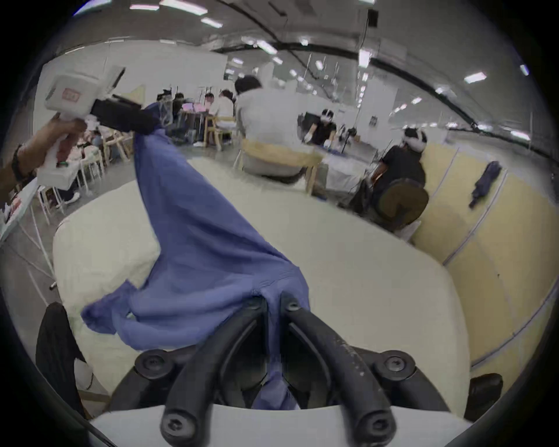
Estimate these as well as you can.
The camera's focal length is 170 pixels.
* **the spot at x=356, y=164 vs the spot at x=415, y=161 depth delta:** 1.1 metres
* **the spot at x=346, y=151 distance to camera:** 5.2 metres
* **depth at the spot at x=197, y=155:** 2.5 metres
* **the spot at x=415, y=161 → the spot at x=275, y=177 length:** 1.1 metres
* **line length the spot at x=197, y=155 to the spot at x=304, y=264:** 2.8 metres
